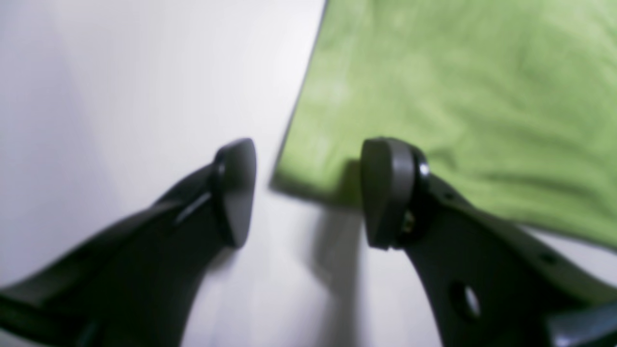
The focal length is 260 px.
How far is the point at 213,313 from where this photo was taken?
0.366 feet

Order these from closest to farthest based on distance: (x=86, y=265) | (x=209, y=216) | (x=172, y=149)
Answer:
(x=86, y=265) → (x=209, y=216) → (x=172, y=149)

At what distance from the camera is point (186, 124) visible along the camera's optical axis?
111 millimetres

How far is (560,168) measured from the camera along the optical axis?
123 mm

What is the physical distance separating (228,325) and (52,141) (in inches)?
4.18

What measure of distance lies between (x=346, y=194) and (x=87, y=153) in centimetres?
11.0

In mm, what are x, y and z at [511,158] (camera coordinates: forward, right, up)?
(121, 92, 8)

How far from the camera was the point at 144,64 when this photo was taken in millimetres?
110

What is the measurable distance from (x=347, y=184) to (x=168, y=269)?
0.07 m

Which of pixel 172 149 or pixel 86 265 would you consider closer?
pixel 86 265

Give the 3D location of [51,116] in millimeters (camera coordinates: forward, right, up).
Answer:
(106, -109, 25)

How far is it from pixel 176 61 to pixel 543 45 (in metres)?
0.17

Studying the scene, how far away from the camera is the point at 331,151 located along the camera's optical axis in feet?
0.37

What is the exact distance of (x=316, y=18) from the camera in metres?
0.12

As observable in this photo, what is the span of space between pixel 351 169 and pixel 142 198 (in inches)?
3.51

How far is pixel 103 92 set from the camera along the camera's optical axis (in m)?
0.11

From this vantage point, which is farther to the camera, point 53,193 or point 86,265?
point 53,193

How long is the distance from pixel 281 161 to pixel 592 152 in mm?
151

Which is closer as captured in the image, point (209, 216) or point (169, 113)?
point (209, 216)

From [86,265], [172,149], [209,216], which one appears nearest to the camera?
[86,265]

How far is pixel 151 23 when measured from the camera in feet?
0.36

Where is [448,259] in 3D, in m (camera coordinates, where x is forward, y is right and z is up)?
(0.071, 0.037, -0.023)

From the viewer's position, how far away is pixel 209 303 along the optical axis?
0.366ft
